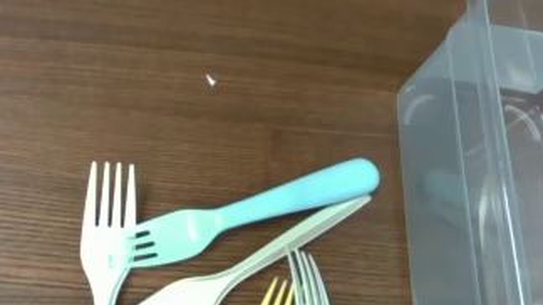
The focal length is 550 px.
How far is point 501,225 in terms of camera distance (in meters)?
0.235

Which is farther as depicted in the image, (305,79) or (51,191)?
(305,79)

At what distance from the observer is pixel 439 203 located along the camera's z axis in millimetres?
291

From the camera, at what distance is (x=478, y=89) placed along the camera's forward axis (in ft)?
0.857

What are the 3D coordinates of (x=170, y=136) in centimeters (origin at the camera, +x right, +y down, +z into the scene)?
(-5.7, -0.9, 30.3)

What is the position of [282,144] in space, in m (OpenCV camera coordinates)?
(0.006, -0.004, 0.319)

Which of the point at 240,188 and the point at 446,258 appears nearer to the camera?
the point at 446,258

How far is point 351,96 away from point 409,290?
12.3cm

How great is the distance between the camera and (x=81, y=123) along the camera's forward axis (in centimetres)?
29.2

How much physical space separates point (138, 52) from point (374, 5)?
0.164 meters

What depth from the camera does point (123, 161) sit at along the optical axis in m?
0.290

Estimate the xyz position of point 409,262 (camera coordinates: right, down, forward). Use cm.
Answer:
(7.9, 6.3, 31.3)

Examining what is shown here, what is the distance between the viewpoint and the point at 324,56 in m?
0.350

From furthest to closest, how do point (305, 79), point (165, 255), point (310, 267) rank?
point (305, 79) → point (310, 267) → point (165, 255)

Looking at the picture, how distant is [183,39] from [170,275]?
14.2 centimetres

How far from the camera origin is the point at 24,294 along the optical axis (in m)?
0.253

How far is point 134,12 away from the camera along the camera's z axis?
327 mm

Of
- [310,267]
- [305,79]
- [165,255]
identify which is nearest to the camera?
[165,255]

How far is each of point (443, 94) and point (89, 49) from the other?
0.198 meters

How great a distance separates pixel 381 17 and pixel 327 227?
155mm

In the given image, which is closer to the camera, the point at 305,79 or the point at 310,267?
the point at 310,267

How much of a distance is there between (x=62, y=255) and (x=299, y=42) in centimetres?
19.1

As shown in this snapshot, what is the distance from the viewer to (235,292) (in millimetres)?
279
